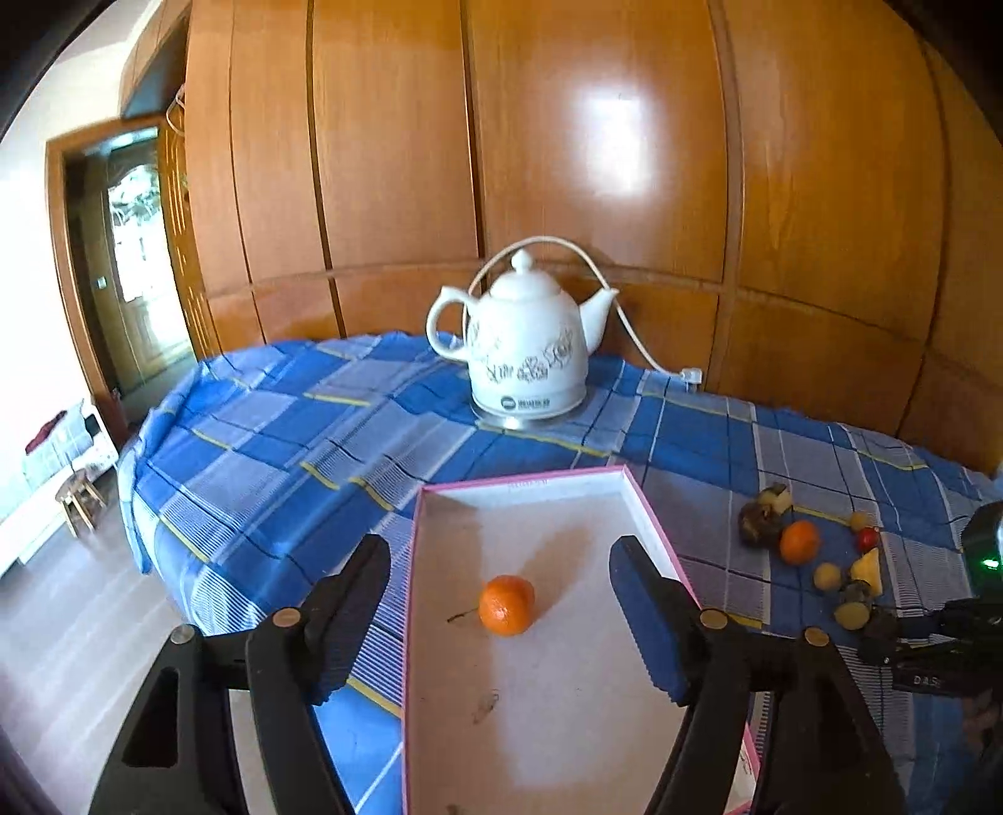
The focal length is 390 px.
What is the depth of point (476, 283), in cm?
59.0
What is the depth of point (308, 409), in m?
0.542
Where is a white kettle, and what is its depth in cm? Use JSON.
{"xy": [530, 358], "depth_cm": 41.2}
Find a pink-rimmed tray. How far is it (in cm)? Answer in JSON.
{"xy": [521, 484], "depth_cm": 33.7}
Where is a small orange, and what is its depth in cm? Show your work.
Location: (506, 605)
Endpoints: (477, 606), (535, 606)
Apparent size = 535 - 477 = 58 px
True size ≈ 3.6 cm
Distance = focal length * true size / apparent size = 390 * 3.6 / 58 = 24.2 cm
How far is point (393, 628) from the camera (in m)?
0.246
